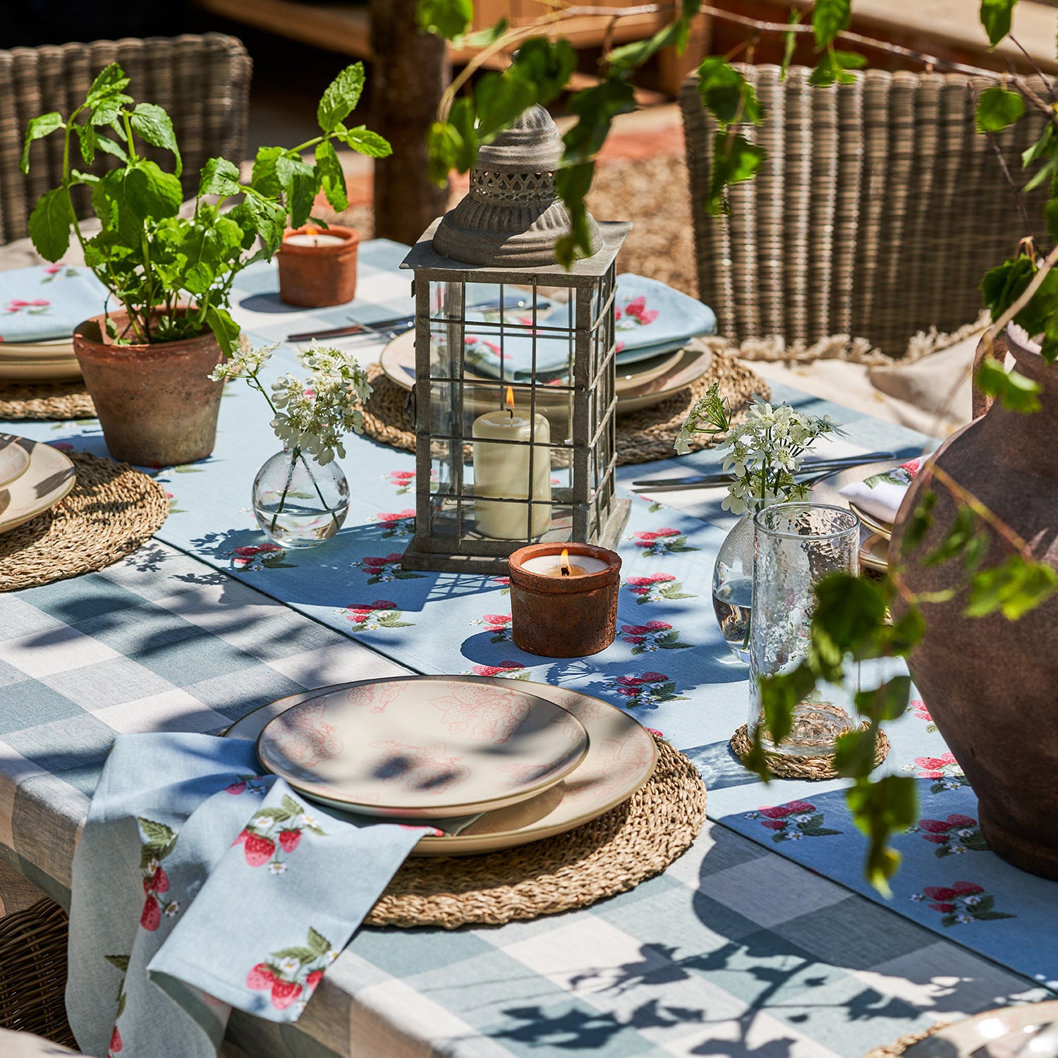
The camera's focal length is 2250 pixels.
Tell me the distance from the camera to the cream dinner plate near 539,812.
1: 138 cm 2: 48 cm 3: 81 cm
1: 138 cm
Tell me the distance from the camera to the silver knife near 731,477.
1: 190 cm 2: 294 cm
1: 190 cm
Tell me the distance from the camera to the blue napkin on plate near 633,331.
1: 203 cm 2: 399 cm
1: 203 cm
Tell me the distance from the camera to the round rattan placemat near 630,429.
1: 37 cm 2: 65 cm 3: 113 cm 4: 198 cm
4: 198 cm
What's larger, the blue napkin on plate near 633,331 or the round rattan placemat near 630,429?
1: the round rattan placemat 2: the blue napkin on plate
1: the round rattan placemat
how far the silver knife near 731,477 from the cream dinner plate near 539,812
1: 14 cm 2: 29 cm 3: 59 cm 4: 120 cm
3: 59 cm
